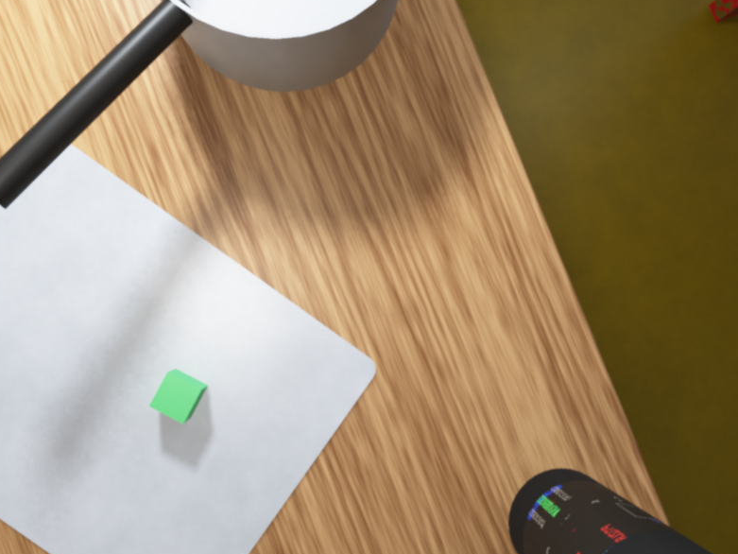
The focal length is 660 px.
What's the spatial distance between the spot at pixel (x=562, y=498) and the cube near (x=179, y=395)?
Approx. 0.291 m.
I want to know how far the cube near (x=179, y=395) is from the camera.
Approx. 0.498 m.
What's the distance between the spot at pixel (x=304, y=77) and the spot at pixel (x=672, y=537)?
Approx. 0.400 m.
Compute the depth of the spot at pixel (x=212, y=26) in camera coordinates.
Approx. 0.431 m.
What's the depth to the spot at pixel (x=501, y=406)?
Approx. 0.544 m.
